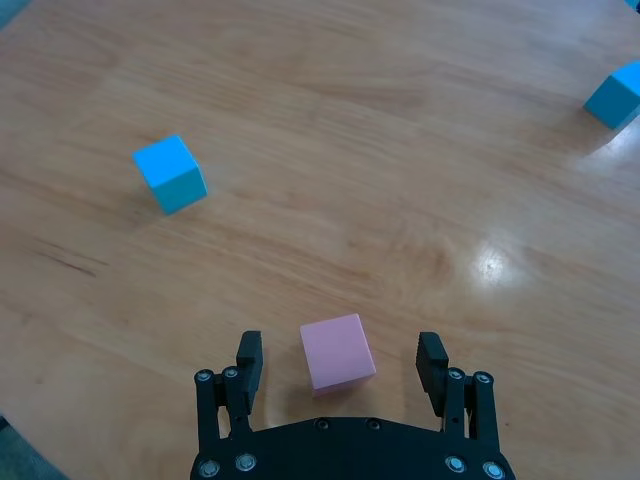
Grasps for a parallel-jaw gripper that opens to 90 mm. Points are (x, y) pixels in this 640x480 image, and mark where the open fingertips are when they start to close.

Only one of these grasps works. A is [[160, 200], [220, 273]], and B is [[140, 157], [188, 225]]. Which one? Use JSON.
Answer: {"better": "B", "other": "finger_hits_object"}

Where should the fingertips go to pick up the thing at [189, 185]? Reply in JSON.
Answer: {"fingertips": [[136, 202], [212, 165]]}

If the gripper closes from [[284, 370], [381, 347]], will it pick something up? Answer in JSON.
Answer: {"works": true}

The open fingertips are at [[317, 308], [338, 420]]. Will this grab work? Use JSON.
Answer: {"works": true}

